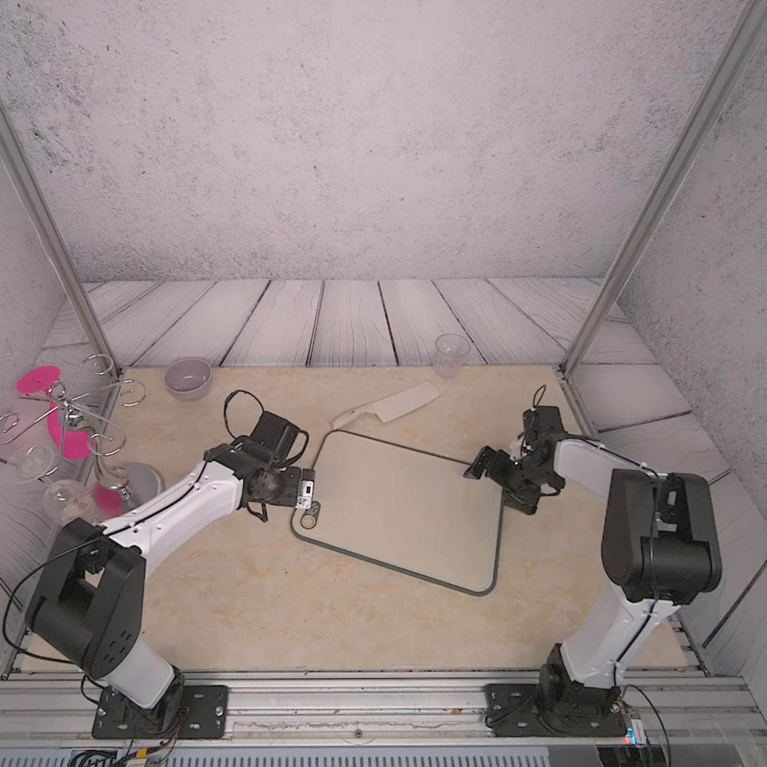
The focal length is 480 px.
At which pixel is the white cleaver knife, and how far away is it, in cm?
(386, 409), 115.1 cm
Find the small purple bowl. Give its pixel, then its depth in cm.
(187, 378), 117.9 cm
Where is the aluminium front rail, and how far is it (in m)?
(267, 711), 0.757 m
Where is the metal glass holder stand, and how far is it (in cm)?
(78, 404), 78.3 cm
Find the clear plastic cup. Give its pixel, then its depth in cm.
(451, 348), 122.1 cm
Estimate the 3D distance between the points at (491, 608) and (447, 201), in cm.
77.0
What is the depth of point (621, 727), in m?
0.726
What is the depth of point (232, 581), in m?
0.889
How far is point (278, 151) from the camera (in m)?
0.878
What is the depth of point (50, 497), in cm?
78.1
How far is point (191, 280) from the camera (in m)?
1.087
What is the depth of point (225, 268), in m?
1.060
